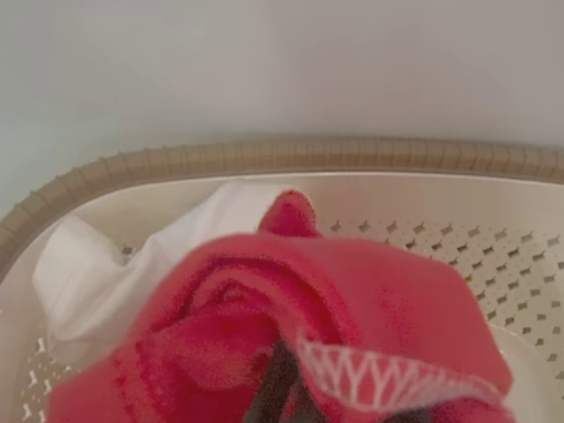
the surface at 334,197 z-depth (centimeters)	25.9
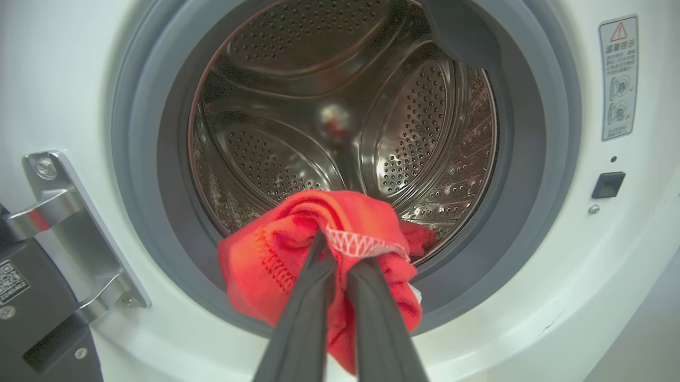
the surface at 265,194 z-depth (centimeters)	55.7
